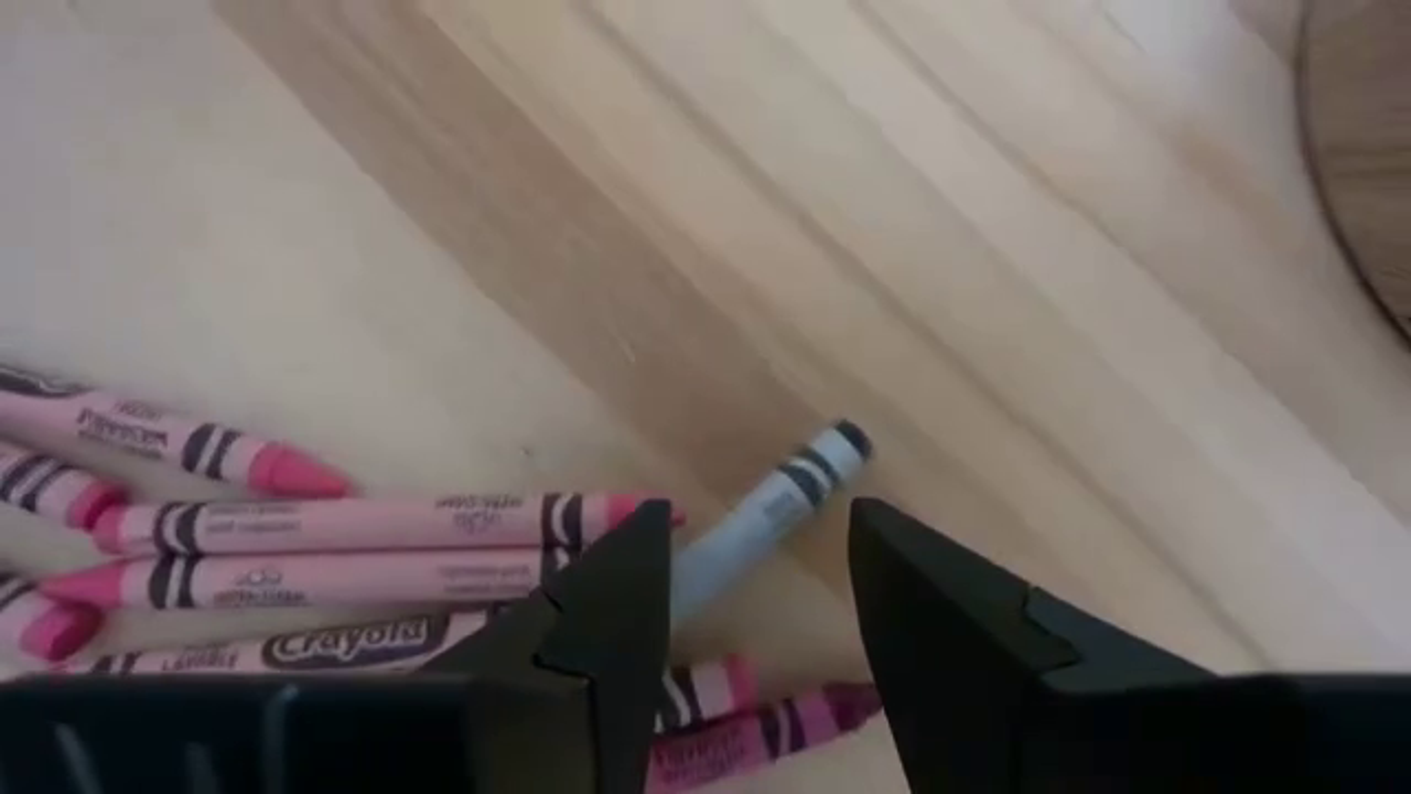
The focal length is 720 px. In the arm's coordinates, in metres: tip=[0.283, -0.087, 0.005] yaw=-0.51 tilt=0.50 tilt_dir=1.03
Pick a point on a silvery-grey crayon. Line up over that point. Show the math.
Silvery-grey crayon: at (772, 503)
Spot straight below the gripper: (761, 521)
Error right in the image ≈ 0.002 m
Error up in the image ≈ 0.003 m
Image right, in the arm's axes = (cos(yaw), sin(yaw)) = (cos(-0.51), sin(-0.51)) = (0.873, -0.488)
Image up, in the arm's axes = (-sin(yaw), cos(yaw)) = (0.488, 0.873)
Move = error right · image right + error up · image up = 0.002 · (0.873, -0.488) + 0.003 · (0.488, 0.873) = (0.003, 0.002) m
New position = tip + move = (0.283, -0.087) + (0.003, 0.002) = (0.286, -0.085) m
Distance to move = √(0.003² + 0.002²) = 0.004 m
Lined up before moving (within 0.02 m)? 0.004 < 0.02, so yes
